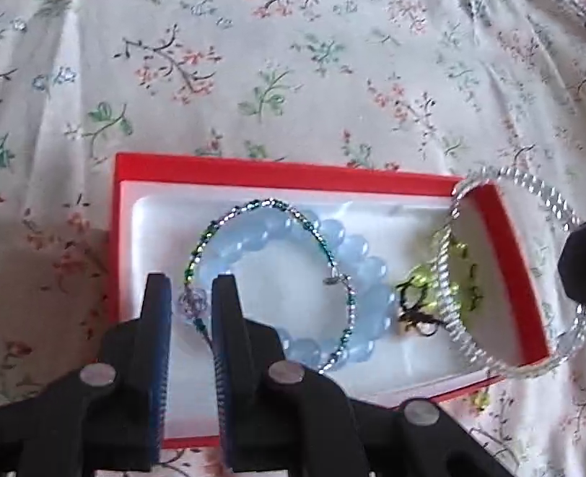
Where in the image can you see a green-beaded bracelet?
(265,222)

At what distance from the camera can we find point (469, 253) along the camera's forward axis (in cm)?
20.0

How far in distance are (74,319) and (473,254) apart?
0.577 ft

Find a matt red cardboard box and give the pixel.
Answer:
(517, 289)

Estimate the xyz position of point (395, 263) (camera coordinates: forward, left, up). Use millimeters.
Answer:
(178, -42, -11)

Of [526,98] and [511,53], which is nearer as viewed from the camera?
[526,98]

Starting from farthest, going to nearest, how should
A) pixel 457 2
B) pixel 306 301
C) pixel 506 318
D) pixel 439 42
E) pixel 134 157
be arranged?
pixel 457 2
pixel 439 42
pixel 506 318
pixel 306 301
pixel 134 157

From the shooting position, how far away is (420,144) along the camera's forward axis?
0.888ft

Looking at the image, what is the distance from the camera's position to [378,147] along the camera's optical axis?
25.5cm

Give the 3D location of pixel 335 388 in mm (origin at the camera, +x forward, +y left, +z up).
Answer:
(80, -9, -28)

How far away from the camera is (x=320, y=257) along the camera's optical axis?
0.535 feet

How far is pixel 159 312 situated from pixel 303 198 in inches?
3.38

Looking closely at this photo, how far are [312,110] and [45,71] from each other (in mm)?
145

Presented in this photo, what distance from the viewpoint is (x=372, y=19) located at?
302 mm

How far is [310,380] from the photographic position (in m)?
0.081

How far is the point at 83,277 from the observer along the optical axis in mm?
161

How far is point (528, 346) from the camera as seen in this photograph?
182 mm

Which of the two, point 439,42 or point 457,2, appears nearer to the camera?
point 439,42
